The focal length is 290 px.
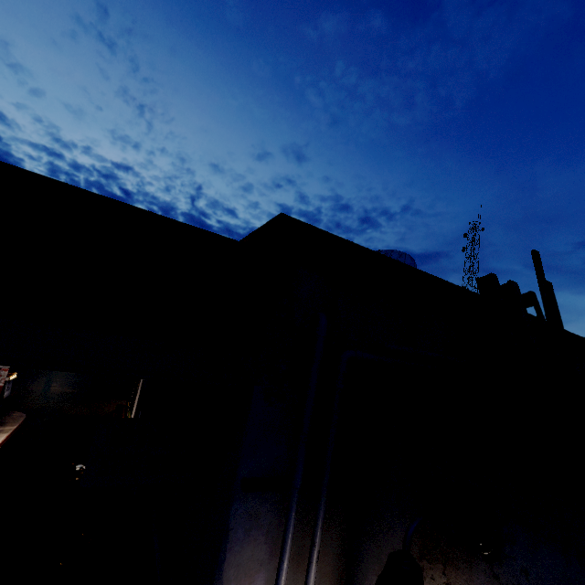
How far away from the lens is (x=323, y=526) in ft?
5.63

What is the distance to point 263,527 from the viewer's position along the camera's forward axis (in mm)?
1674

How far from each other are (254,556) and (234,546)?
15cm

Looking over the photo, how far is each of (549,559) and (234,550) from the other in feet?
4.71

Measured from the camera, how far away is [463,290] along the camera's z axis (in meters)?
2.60

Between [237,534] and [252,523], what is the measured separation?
94 mm

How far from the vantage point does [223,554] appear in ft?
5.12

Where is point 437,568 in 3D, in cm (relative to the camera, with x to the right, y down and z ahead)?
(72, 138, 146)

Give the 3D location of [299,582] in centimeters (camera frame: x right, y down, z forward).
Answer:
(4, 174, 176)

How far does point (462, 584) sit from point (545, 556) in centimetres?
44

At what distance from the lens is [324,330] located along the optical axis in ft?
5.89

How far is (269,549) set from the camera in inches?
66.2

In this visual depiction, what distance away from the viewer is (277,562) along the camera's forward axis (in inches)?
66.9

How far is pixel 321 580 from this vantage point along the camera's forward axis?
1.83 metres

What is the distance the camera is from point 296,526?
1.77 m

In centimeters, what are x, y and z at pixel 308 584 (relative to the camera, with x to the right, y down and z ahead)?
(9, 165, 166)

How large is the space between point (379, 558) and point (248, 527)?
820mm
